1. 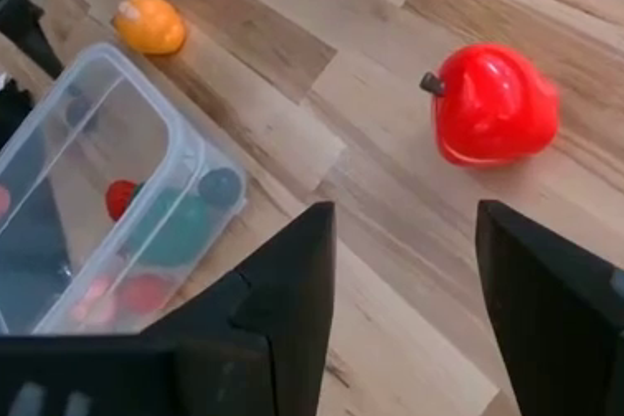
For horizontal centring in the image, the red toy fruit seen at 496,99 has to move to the left.
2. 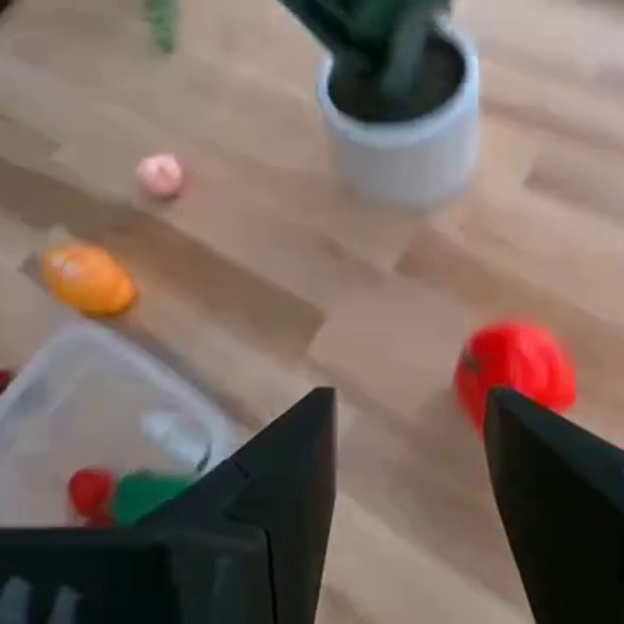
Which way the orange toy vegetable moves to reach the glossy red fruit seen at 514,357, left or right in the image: right.
